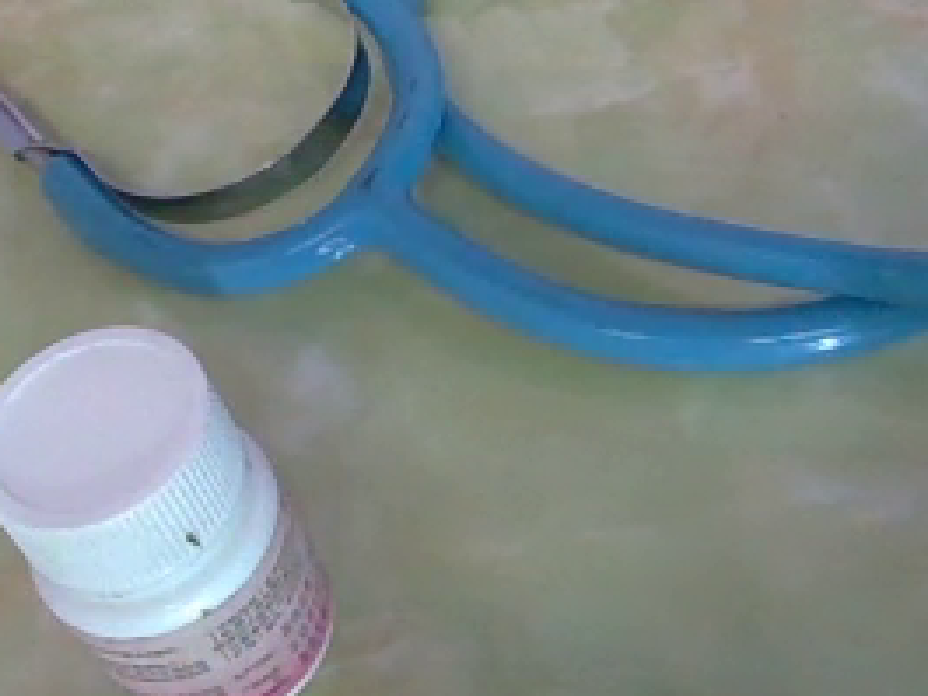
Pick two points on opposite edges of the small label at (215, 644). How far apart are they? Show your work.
Actual size ~ 2.6 cm
Edge pixels: (135, 695), (325, 576)
Apparent size = sqrt((325 - 135)**2 + (695 - 576)**2) = 224 px
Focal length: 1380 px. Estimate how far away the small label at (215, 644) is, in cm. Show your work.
Depth = focal length * actual size / apparent size = 1380 * 2.6 / 224 = 16.0 cm
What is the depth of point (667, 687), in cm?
17.0
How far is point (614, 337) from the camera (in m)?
0.198
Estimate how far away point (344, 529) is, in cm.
18.9
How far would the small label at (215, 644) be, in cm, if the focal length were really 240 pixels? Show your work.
Depth = focal length * actual size / apparent size = 240 * 2.6 / 224 = 2.8 cm
